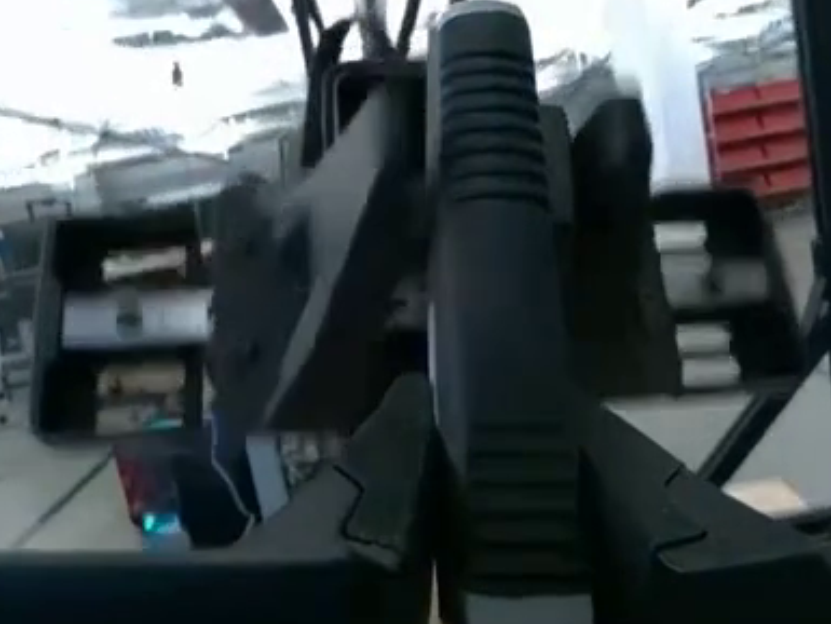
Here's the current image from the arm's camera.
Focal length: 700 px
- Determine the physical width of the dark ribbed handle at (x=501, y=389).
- 1.7 centimeters.
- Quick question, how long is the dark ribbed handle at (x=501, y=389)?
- 8.0 centimeters.
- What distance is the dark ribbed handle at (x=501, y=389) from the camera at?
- 8.5 centimeters.
